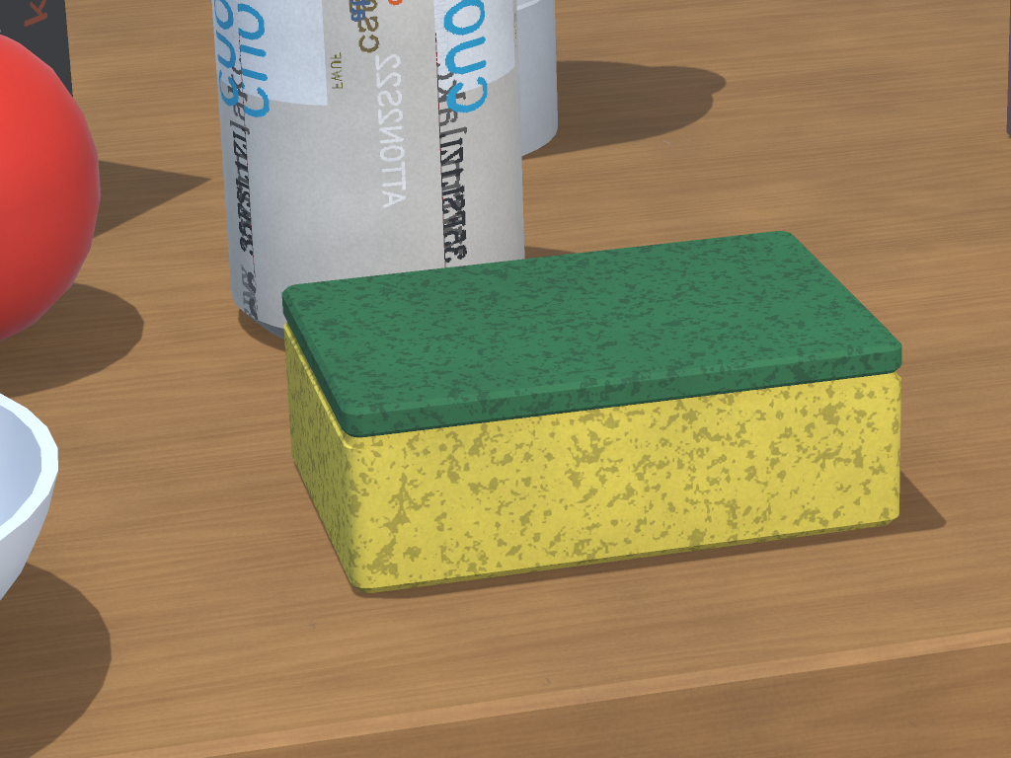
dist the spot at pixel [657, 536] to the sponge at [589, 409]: 31 mm
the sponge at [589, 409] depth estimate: 609 mm
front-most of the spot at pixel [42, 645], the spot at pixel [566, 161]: the spot at pixel [42, 645]
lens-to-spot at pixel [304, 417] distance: 647 mm
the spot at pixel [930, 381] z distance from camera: 703 mm
